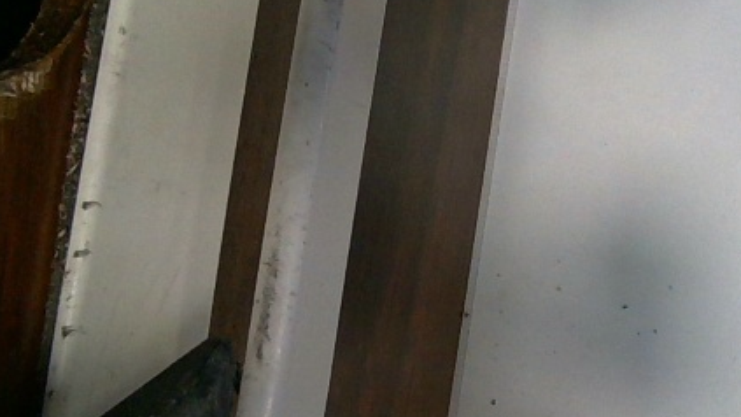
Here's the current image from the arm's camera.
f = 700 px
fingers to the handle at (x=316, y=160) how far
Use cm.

4.2 centimeters

